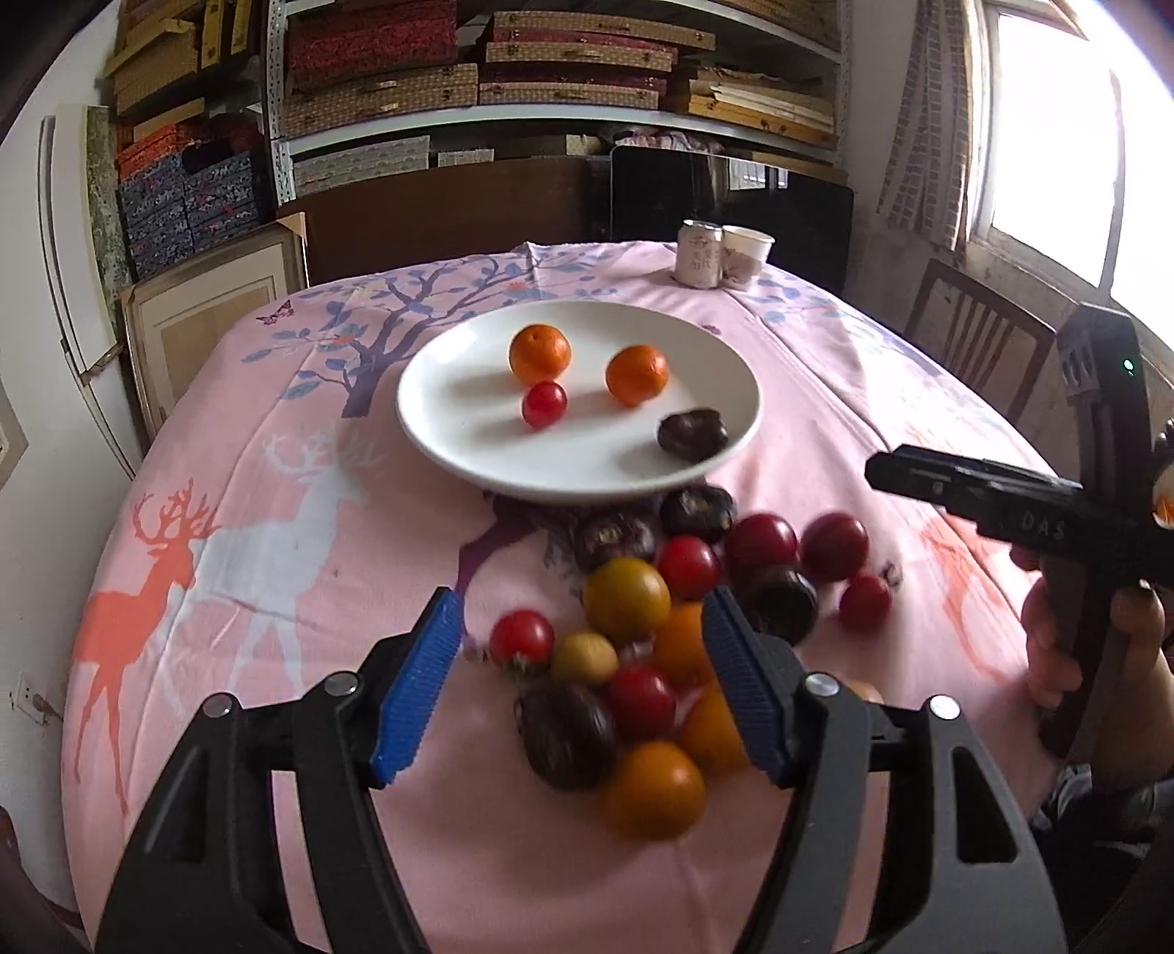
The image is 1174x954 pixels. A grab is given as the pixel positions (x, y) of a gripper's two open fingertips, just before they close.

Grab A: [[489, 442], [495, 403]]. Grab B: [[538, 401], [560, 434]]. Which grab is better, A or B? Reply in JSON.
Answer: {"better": "B", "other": "misses"}

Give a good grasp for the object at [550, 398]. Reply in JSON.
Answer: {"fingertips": [[506, 416], [583, 418]]}

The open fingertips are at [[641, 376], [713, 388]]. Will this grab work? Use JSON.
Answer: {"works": false, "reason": "finger_hits_object"}

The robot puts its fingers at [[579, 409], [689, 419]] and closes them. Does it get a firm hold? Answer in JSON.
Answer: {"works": false, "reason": "misses"}

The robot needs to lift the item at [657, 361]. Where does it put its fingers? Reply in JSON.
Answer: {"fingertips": [[599, 382], [674, 395]]}

